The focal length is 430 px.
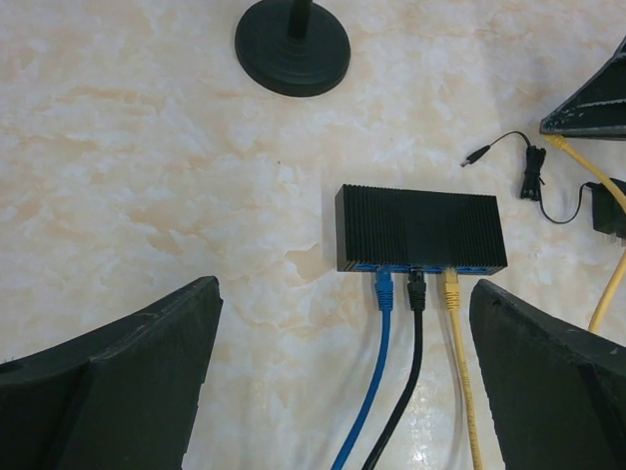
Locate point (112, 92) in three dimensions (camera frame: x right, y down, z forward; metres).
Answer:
(-0.167, -0.119, 0.370)

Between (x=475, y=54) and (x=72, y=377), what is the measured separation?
0.497 m

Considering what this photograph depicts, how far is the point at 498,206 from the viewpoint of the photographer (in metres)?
0.398

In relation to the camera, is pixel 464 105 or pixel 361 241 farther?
pixel 464 105

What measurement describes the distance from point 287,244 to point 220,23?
0.228m

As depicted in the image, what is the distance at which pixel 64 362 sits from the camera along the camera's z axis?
0.080 metres

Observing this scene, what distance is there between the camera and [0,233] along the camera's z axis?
1.041 feet

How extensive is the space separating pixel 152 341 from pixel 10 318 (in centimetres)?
26.0

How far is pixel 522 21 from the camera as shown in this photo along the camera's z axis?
1.617ft

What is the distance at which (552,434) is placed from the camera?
3.39 inches

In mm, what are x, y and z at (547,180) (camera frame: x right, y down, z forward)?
(237, -55, 419)

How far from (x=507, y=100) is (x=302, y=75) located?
0.225 metres

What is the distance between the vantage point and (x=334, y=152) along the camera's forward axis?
0.387 metres

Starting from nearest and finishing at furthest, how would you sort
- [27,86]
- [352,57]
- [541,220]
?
[27,86]
[541,220]
[352,57]

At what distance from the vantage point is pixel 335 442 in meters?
0.306

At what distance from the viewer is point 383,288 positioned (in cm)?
33.1

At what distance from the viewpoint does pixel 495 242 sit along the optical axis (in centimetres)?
35.2

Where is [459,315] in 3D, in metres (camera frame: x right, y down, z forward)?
(0.122, 0.066, 0.349)

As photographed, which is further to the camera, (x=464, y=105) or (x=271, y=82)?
(x=464, y=105)

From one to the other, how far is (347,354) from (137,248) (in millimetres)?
177

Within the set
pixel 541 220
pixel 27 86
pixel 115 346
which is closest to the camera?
pixel 115 346

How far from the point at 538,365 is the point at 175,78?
37.7 cm

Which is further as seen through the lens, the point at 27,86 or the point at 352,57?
the point at 352,57
